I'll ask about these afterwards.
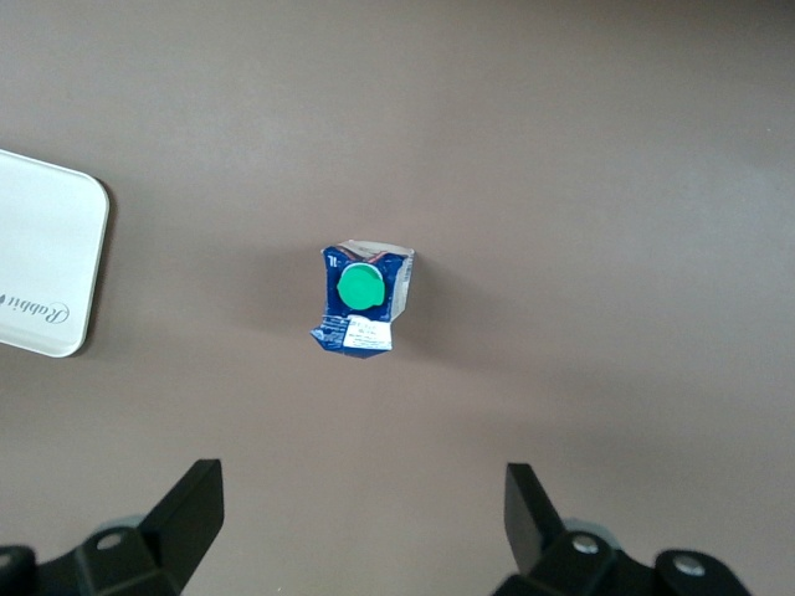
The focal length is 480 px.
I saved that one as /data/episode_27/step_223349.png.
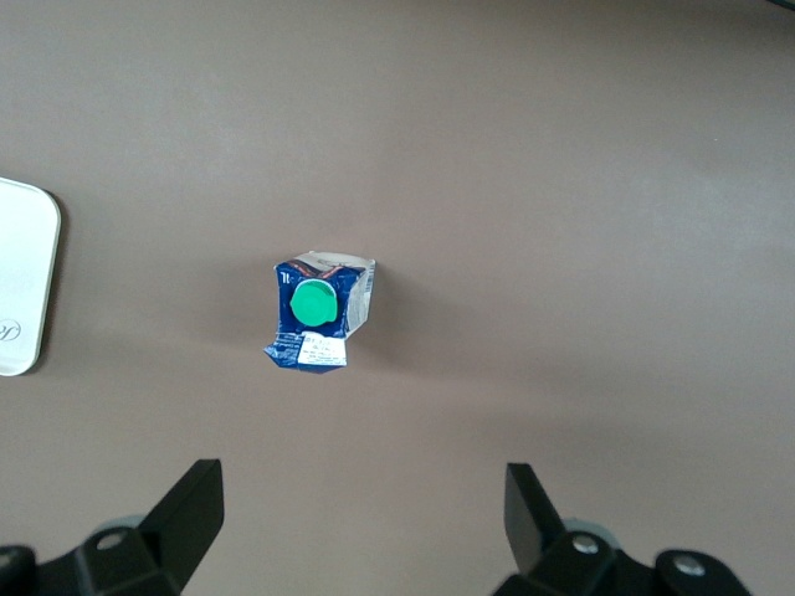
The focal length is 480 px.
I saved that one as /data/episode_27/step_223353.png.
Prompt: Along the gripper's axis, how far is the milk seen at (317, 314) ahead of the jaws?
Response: Approx. 19.4 centimeters.

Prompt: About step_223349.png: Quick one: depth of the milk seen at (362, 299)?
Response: Approx. 35.4 centimeters.

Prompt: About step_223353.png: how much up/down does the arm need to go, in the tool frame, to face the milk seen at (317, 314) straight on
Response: Up: 2.7 centimeters.

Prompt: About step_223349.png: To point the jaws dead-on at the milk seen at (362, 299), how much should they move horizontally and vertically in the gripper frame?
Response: Left: 1.6 centimeters / up: 3.7 centimeters.

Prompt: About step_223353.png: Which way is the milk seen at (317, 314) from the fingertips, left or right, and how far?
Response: Left: 4.8 centimeters.

